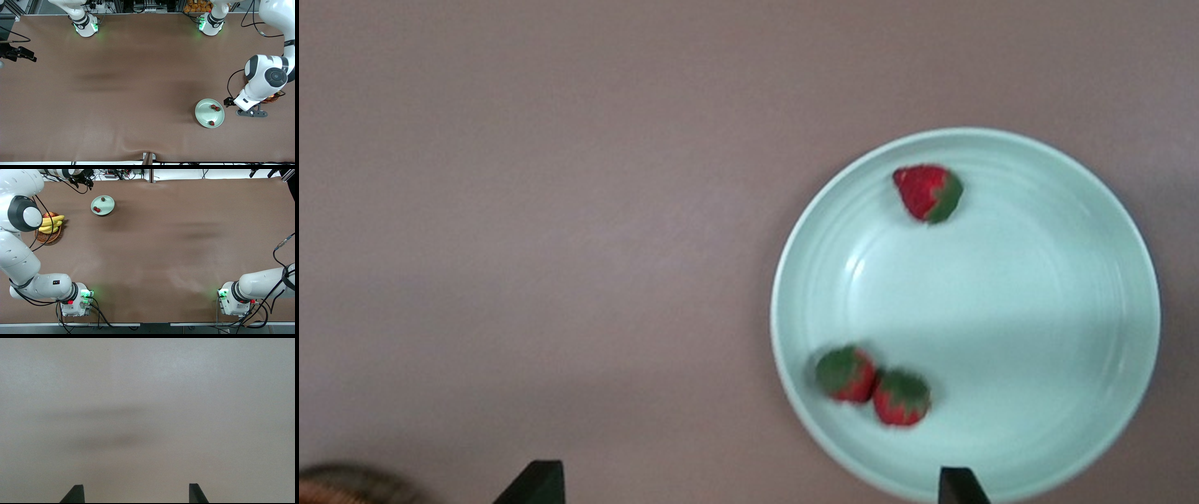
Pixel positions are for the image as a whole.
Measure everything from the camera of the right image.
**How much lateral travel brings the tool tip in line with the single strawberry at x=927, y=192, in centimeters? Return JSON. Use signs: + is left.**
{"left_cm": -7.9}

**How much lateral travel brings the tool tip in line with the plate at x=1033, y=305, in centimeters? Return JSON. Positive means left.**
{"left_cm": -14.1}

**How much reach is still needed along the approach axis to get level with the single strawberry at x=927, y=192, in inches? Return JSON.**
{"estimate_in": 6.7}

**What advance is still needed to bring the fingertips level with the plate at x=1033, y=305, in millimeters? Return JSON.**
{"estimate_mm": 185}

